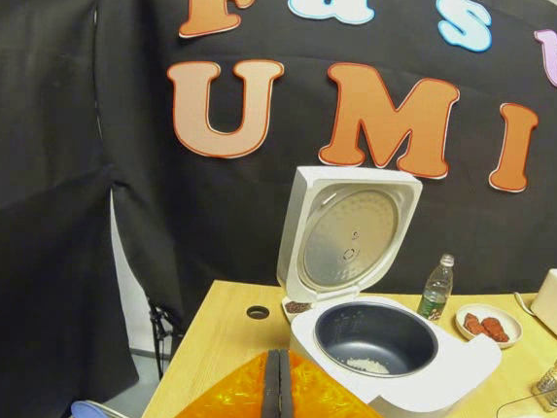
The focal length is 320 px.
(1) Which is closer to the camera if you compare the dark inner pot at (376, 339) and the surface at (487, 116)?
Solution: the dark inner pot at (376, 339)
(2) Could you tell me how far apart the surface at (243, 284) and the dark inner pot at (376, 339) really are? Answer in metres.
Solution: approx. 0.481 m
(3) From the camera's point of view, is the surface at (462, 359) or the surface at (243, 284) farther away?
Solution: the surface at (243, 284)
